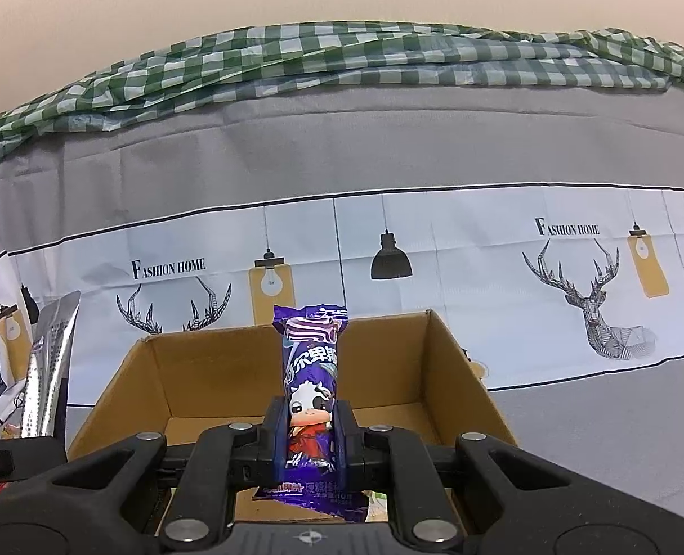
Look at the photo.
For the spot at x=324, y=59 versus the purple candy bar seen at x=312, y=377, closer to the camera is the purple candy bar seen at x=312, y=377.
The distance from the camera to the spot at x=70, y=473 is 6.2 cm.
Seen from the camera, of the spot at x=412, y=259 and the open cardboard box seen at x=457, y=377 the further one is the spot at x=412, y=259.
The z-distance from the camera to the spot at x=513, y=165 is 59.6 cm.
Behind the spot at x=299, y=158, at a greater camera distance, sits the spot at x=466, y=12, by 11.2 cm.
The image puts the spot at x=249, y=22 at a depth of 67.6 cm.
